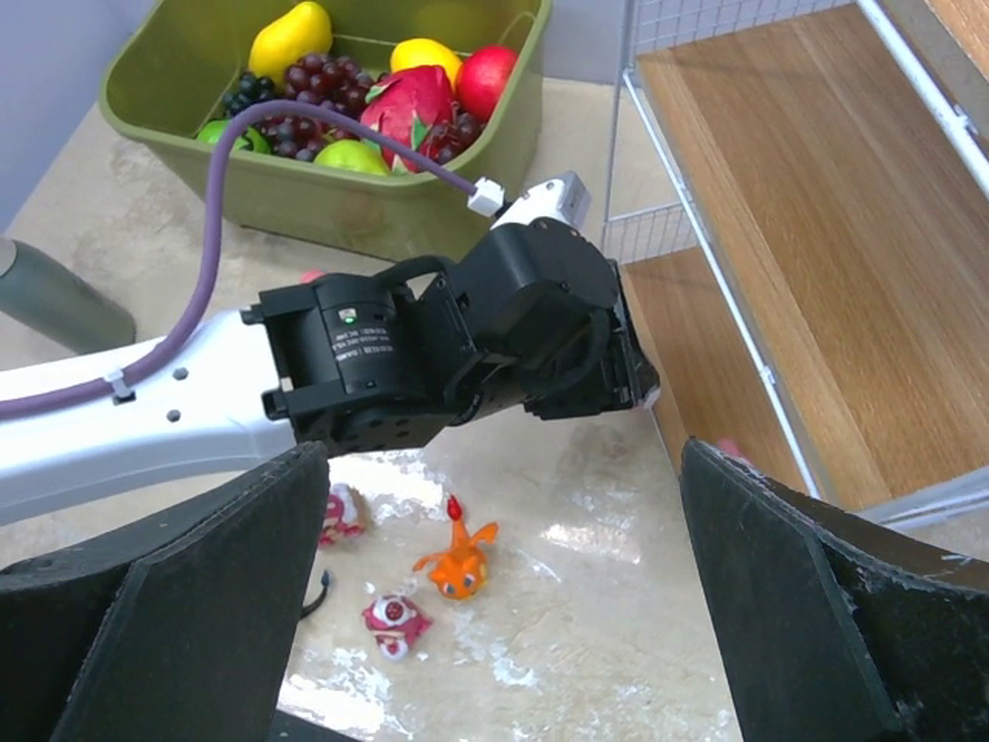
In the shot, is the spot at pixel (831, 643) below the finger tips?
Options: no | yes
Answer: yes
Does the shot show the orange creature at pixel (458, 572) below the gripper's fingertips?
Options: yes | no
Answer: yes
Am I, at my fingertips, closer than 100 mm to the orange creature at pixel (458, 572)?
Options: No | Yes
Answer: No
